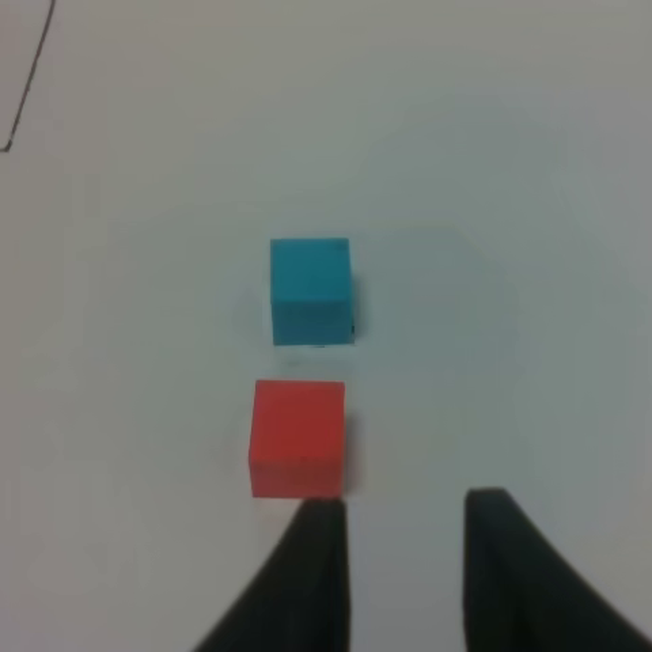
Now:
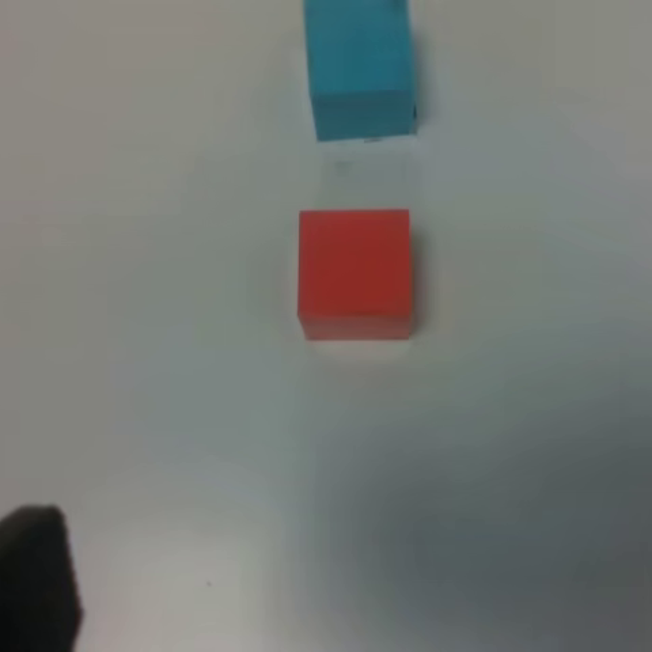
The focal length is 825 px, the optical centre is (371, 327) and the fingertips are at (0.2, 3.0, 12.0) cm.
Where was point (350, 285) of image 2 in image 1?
[293, 436]
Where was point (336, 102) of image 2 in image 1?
[291, 309]
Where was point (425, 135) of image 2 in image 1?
[361, 344]
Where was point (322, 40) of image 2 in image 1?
[284, 266]
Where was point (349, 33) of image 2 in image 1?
[305, 262]
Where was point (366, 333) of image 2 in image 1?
[304, 488]
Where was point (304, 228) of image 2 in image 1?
[259, 393]
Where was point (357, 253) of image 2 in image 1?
[301, 411]
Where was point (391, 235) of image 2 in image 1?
[329, 399]
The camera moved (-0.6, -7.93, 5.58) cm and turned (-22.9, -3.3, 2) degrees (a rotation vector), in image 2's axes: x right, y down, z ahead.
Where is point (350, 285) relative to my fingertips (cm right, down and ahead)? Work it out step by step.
Same point in image 1: (293, 436)
Lens distortion: small
With the camera's turn undone = (293, 436) rotated by (22.9, 3.3, -2) degrees = (338, 102)
Disparity in y = 102 - 285 = -183 px
Pixels from centre = 102 - 327 = -225 px
Depth = (focal length * move down - pixels from centre * move ahead) / disparity = (825 * (-7.93) - (-225) * 5.58) / (-183) = (-6542.25 - (-1255.5)) / (-183) = -5286.75 / (-183) = 28.9 cm
Right of the camera = (x - centre x) * depth / focal length = (350 - 371) * 28.9 / 825 = -0.7 cm
Down from the camera = (y - centre y) * depth / focal length = (285 - 327) * 28.9 / 825 = -1.5 cm
Offset = (right, down, depth) - fingertips = (-0.7, -1.5, 28.9) - (0.2, 3.0, 12.0) = (-0.9, -4.5, 16.9) cm
Between the fingers? no
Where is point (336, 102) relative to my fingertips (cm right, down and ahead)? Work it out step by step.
Same point in image 1: (291, 309)
Lens distortion: small
With the camera's turn undone = (291, 309) rotated by (22.9, 3.3, -2) degrees = (327, -40)
Disparity in y = -40 - 102 = -142 px
Pixels from centre = -40 - 327 = -367 px
Depth = (focal length * move down - pixels from centre * move ahead) / disparity = (825 * (-7.93) - (-367) * 5.58) / (-142) = (-6542.25 - (-2047.86)) / (-142) = -4494.39 / (-142) = 31.7 cm
Right of the camera = (x - centre x) * depth / focal length = (336 - 371) * 31.7 / 825 = -1.3 cm
Down from the camera = (y - centre y) * depth / focal length = (102 - 327) * 31.7 / 825 = -8.6 cm
Offset = (right, down, depth) - fingertips = (-1.3, -8.6, 31.7) - (0.2, 3.0, 12.0) = (-1.5, -11.6, 19.7) cm
Between the fingers? no
